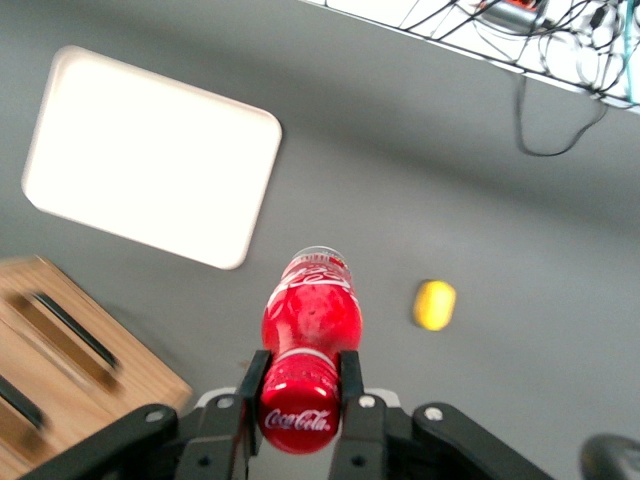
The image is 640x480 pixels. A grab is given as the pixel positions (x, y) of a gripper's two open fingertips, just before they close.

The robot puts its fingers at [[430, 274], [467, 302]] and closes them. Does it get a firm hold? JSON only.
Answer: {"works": false, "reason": "slips"}

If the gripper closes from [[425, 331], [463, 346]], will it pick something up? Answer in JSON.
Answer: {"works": false, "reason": "misses"}

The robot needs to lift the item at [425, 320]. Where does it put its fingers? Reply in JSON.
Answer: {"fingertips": [[412, 289], [456, 310]]}

